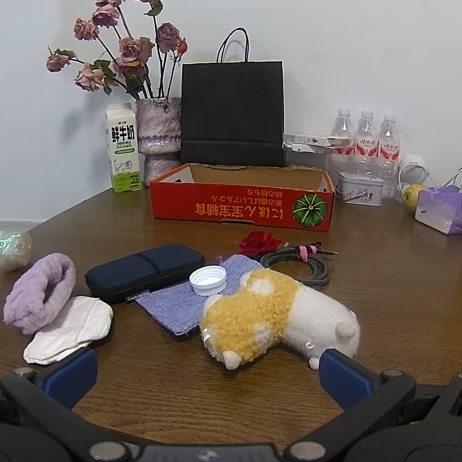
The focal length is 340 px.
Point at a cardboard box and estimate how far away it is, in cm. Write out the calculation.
Location: (273, 197)
Edge pixels: (149, 187), (333, 201)
Apparent size = sqrt((333 - 149)^2 + (201 - 187)^2) = 185 px
Real size ≈ 32.3 cm
Distance = focal length * real size / apparent size = 340 * 32.3 / 185 = 59.4 cm
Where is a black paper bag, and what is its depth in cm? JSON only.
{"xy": [232, 118], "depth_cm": 75.8}
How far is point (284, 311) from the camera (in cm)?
27.3
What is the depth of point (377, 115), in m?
0.751
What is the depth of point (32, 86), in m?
0.944
